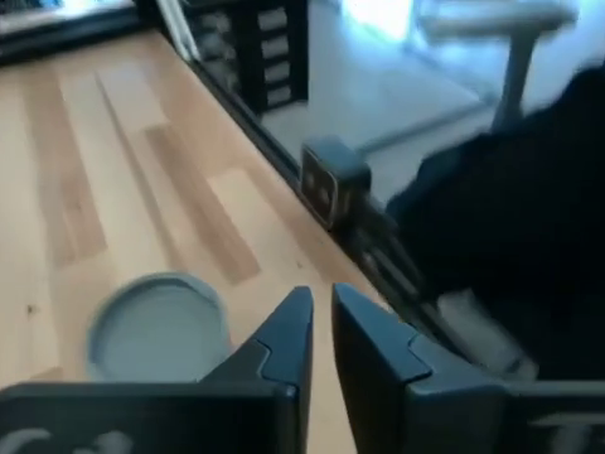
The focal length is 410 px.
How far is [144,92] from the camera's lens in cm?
43.8

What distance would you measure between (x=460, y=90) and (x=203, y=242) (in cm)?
201.2

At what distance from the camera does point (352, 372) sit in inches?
3.30

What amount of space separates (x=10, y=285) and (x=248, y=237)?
16.6cm

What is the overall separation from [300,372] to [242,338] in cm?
18.8

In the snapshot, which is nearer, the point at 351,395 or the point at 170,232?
the point at 351,395

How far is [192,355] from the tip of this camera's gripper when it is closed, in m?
0.097

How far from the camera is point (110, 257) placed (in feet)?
0.927

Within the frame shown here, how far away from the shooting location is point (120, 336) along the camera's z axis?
187mm

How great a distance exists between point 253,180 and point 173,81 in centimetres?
20.3

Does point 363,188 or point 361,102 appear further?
point 361,102

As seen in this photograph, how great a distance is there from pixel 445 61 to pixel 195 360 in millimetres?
2380

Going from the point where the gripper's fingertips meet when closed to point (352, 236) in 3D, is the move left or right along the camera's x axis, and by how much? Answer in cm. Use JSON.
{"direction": "right", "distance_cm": 2.9}

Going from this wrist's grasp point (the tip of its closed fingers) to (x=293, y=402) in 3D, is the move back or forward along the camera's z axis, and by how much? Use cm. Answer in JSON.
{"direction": "back", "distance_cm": 6.4}

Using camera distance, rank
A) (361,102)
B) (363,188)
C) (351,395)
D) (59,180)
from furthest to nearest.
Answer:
(361,102)
(59,180)
(363,188)
(351,395)

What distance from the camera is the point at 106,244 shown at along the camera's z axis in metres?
0.292

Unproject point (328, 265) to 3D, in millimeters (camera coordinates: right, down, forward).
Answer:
(17, 26, 277)

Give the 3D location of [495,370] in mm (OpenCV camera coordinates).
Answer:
(106, 78, 227)

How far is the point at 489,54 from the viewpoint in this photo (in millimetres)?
2259

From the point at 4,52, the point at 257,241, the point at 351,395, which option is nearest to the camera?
the point at 351,395

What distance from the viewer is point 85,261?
0.281m

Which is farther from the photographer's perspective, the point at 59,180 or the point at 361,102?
the point at 361,102

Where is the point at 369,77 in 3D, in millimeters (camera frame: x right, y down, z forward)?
(341, -762, 2109)

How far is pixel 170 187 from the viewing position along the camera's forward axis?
33.2cm

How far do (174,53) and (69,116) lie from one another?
16.0cm

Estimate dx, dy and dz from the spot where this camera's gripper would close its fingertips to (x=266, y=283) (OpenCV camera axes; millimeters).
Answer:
(-28, 17, 158)

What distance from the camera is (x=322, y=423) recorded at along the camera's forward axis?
0.689 feet
